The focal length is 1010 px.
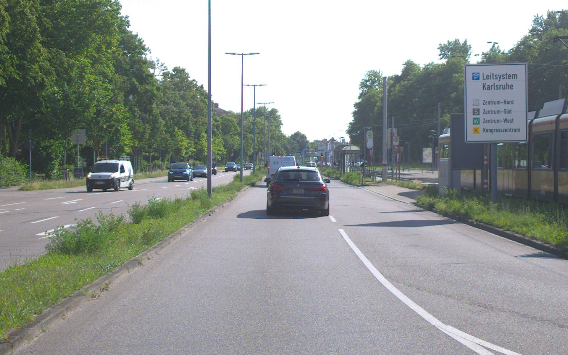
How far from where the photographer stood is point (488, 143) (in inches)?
1438

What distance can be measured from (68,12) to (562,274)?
6043 cm

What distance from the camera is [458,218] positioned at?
2860 centimetres

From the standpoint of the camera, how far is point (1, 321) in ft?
28.0

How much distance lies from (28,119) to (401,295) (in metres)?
67.1

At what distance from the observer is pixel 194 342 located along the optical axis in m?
8.69

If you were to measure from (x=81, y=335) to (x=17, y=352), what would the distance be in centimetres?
104

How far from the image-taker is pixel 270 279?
13.4 meters

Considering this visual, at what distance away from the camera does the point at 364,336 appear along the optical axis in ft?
29.4

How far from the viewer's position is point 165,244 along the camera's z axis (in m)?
18.2

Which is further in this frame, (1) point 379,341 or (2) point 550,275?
(2) point 550,275

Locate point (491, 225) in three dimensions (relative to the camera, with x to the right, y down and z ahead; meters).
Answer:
(5.15, 1.27, 24.89)

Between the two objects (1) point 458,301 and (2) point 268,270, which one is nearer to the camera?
(1) point 458,301

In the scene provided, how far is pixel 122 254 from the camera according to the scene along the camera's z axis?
49.3 ft

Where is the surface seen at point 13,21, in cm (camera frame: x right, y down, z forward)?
(-1350, -761, 5097)

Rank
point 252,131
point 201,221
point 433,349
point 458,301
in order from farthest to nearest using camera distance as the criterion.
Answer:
point 252,131 → point 201,221 → point 458,301 → point 433,349

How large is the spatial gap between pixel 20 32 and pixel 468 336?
53937mm

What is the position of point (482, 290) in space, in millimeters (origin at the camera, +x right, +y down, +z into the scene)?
(2469, 1429, 12466)

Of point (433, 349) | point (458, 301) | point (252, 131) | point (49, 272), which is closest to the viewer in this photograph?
point (433, 349)

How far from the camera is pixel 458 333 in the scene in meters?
9.16

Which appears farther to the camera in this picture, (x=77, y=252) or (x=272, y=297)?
(x=77, y=252)

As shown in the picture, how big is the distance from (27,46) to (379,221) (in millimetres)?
38038

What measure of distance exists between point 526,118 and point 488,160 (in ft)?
19.4
